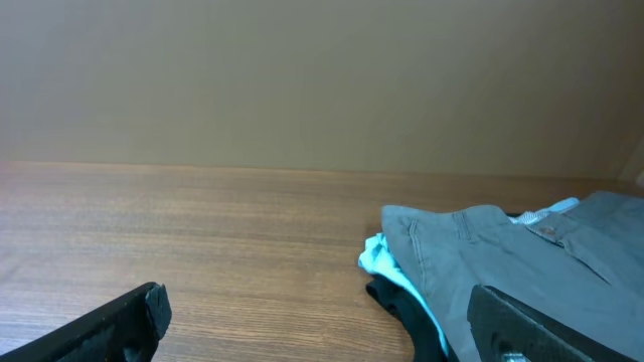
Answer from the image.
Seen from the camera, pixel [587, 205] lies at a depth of forty-eight centimetres.
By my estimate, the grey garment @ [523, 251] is thirty-five centimetres from the camera.
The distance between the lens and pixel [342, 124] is fifty-nine centimetres.
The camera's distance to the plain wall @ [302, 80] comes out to fifty-six centimetres.
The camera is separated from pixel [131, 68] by fifty-seven centimetres.
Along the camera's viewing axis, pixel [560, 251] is thirty-six centimetres out.
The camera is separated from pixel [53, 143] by sixty-five centimetres.
